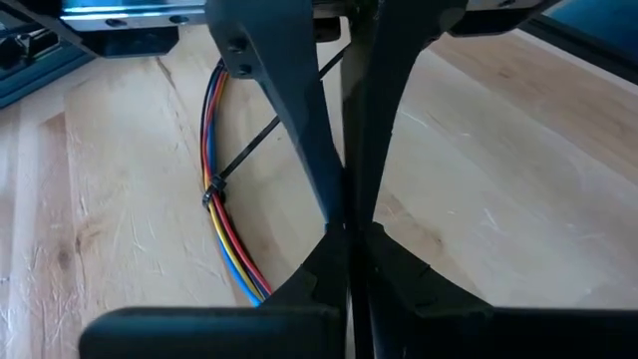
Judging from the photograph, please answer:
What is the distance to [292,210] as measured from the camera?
179 mm

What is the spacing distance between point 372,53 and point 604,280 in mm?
130

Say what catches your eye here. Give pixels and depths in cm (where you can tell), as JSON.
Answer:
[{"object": "cables", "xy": [224, 234]}, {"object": "dark ziptie", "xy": [213, 189], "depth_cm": 19.6}]

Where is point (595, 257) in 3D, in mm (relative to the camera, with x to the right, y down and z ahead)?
(115, 32, 133)

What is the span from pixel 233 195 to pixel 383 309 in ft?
0.459

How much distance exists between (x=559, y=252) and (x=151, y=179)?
23.4 cm

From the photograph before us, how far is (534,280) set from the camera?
5.28 inches

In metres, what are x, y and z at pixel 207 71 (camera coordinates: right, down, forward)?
(-0.095, -0.093, 0.268)

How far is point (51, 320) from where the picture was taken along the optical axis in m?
0.178

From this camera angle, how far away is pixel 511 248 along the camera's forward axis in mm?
143

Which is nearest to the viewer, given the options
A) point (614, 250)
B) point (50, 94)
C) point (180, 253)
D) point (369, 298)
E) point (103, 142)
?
point (369, 298)

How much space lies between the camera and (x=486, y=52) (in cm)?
20.7

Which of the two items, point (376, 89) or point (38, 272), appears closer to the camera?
point (376, 89)

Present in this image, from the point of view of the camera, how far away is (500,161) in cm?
16.6

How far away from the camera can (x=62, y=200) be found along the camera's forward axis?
0.227 metres

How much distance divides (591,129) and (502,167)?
5.0cm

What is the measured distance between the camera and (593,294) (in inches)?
4.99

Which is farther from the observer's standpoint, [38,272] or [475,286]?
[38,272]
